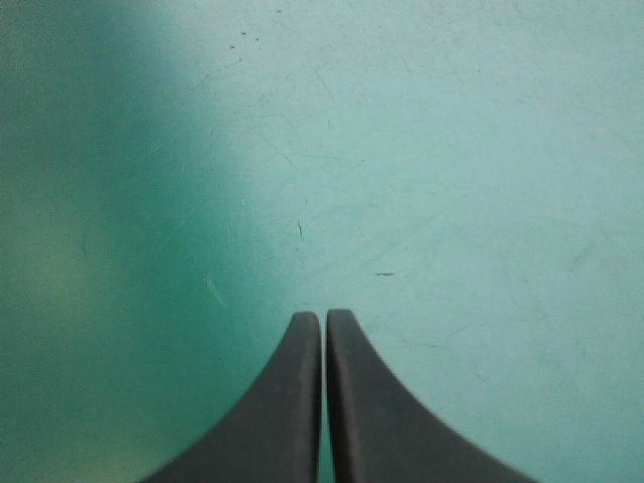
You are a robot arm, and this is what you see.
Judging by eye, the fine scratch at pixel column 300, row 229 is 264 mm from the camera.
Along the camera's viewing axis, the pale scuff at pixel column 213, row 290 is 252 mm out.
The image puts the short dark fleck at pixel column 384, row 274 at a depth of 251 mm.
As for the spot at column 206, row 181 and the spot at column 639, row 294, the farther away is the spot at column 206, row 181.
